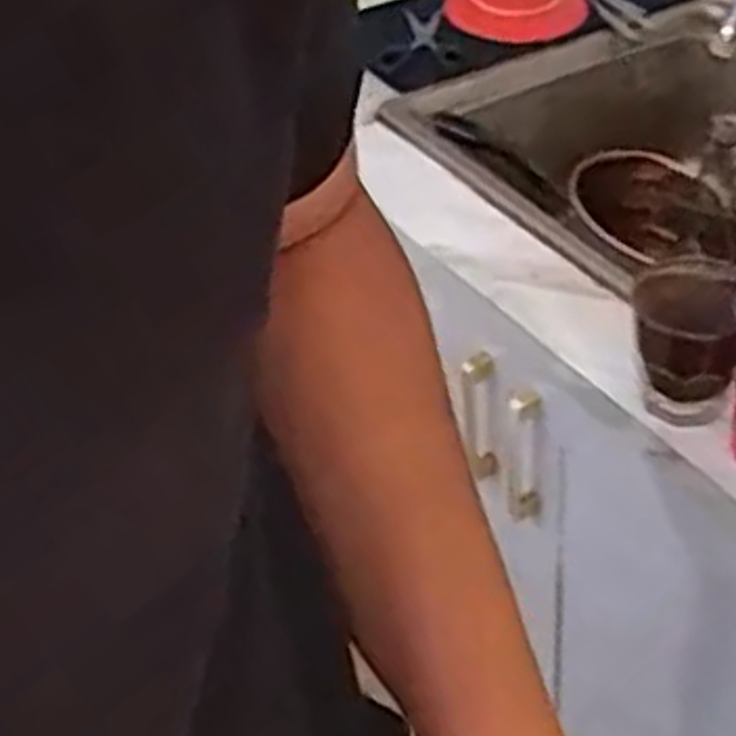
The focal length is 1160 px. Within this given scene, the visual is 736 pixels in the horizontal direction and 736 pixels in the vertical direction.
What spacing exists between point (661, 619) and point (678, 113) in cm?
57.9

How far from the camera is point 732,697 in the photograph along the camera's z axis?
77.0 cm

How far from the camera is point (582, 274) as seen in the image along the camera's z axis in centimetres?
86.3

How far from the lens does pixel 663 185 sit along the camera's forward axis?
44.99 inches

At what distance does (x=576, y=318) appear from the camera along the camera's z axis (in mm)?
819

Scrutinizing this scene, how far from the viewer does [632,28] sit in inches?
44.54

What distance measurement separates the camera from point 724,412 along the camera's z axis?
712mm

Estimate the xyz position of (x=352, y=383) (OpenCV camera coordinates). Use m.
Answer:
(-0.003, 0.006, 0.402)

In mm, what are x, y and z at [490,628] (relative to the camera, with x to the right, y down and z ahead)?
(41, 86, 378)

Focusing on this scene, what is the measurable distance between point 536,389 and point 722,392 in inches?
6.47

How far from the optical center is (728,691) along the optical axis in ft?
2.531

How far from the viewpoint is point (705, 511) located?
716 millimetres

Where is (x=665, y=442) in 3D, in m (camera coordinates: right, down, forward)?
(0.194, 0.048, 0.728)

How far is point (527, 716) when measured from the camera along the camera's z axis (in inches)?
14.27

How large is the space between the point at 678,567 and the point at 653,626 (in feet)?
0.214
